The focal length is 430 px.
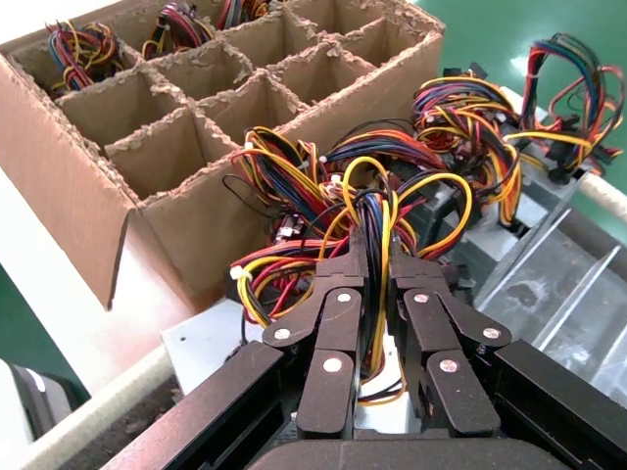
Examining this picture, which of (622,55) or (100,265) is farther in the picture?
(622,55)

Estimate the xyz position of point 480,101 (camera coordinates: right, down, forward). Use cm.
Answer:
(16.3, -13.1, 40.6)

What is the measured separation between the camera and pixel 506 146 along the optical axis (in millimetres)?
330

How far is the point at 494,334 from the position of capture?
0.099 m

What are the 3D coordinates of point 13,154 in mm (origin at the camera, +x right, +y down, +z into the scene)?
(-298, -80, 447)

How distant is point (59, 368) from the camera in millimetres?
1283

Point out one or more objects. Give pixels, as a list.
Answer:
- wires (372,196)

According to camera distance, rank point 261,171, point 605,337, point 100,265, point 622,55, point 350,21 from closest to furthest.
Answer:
point 261,171 → point 100,265 → point 605,337 → point 350,21 → point 622,55

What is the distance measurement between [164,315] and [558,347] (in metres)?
0.489

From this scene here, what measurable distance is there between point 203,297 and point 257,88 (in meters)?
0.223

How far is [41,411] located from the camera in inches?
40.22

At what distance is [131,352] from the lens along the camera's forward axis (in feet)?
1.801

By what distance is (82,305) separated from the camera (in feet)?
1.905

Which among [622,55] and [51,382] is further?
[622,55]

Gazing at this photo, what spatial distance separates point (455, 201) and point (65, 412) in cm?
119.1

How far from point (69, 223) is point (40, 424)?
2.719 ft

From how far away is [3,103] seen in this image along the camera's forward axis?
16.84 inches

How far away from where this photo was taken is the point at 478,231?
0.373 m
